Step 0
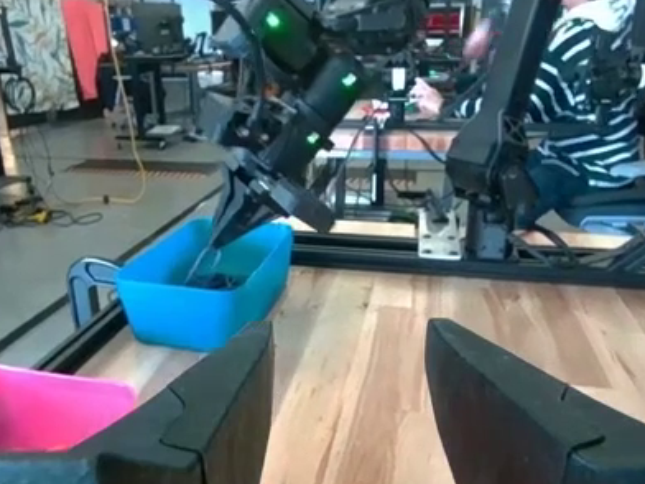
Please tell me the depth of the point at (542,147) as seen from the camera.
159.7 cm.
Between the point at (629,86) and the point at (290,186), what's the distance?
136.1 cm.
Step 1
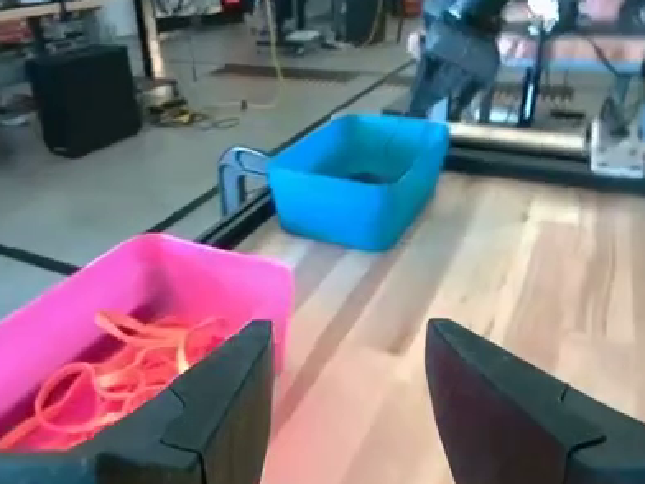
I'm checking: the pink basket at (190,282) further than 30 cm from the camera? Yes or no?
Yes.
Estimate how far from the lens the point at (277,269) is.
32.3 cm.
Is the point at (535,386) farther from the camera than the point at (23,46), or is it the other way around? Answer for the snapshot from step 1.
The point at (23,46).
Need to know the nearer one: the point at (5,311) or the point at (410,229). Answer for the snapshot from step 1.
The point at (410,229).
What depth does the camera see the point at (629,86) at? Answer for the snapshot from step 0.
143.8 cm.
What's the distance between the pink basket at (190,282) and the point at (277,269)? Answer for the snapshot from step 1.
7.5 cm.
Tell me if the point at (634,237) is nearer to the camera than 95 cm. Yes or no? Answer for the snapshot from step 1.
Yes.
